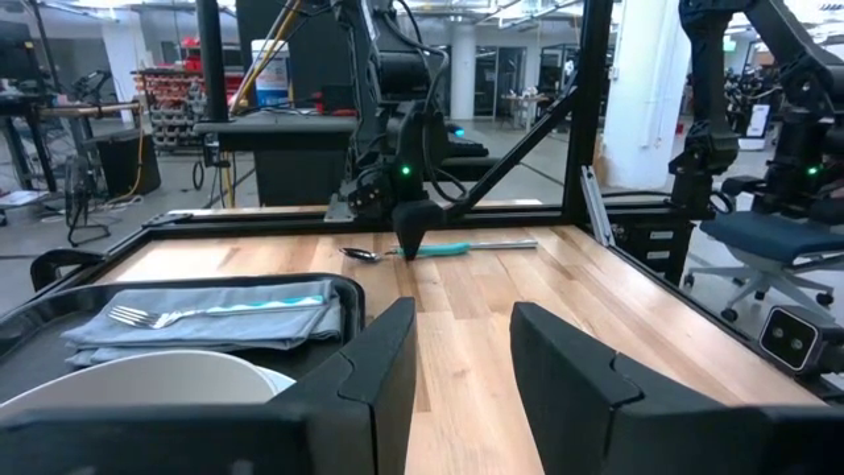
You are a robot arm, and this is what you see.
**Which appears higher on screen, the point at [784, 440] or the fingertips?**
the fingertips

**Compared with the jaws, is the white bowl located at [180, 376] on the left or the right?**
left

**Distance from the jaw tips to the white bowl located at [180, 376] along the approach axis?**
5.3 in

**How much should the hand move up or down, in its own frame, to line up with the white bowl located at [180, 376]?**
4.9 in down

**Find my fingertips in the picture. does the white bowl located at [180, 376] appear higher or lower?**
lower

